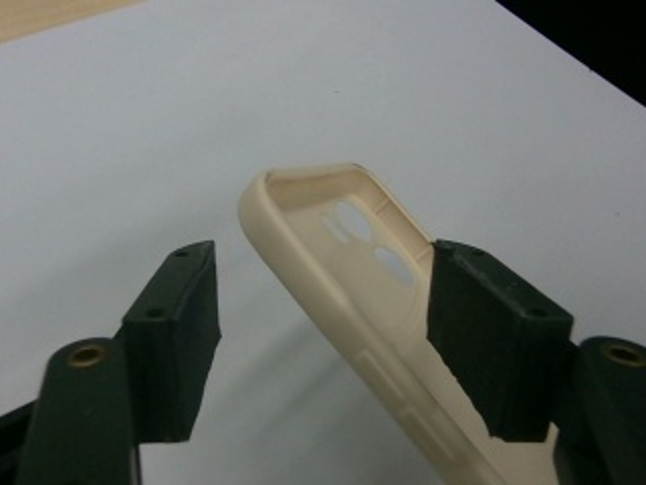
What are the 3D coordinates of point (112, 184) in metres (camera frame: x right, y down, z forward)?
(-0.117, -0.032, 0.234)

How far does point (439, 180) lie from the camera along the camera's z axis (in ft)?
0.975

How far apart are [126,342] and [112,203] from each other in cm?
18.4

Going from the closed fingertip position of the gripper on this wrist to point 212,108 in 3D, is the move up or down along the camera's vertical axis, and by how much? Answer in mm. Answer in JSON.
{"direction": "up", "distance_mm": 95}

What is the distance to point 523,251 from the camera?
0.285 m

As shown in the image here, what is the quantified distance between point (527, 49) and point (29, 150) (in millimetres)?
400

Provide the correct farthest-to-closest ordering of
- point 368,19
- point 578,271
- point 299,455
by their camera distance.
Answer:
point 368,19 → point 578,271 → point 299,455

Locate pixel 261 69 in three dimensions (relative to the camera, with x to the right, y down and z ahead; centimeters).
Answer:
(-4.4, -12.3, 30.9)

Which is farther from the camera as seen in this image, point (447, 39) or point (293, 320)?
point (447, 39)

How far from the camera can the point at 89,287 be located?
0.666 ft

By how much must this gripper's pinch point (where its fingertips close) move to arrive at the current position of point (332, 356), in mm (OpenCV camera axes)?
(4, 49, 105)

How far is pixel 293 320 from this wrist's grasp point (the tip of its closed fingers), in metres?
0.115

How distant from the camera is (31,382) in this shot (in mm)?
177

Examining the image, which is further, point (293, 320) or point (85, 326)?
point (293, 320)

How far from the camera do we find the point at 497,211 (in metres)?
0.297

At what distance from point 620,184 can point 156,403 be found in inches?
14.51

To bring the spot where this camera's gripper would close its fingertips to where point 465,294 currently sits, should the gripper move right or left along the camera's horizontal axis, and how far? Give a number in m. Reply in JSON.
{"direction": "right", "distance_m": 0.028}

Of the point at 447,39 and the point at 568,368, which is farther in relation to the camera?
the point at 447,39

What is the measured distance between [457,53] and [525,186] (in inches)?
5.30

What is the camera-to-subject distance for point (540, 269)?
281mm

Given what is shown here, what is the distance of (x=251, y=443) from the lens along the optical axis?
0.190 metres

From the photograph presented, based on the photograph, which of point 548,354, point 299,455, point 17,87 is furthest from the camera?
point 17,87

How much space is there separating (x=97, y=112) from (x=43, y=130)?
3.3 cm

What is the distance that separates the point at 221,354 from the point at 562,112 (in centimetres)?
32.8

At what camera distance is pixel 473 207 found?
0.293 metres

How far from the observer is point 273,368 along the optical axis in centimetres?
20.8

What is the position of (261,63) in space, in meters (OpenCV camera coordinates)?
(-0.045, -0.128, 0.312)
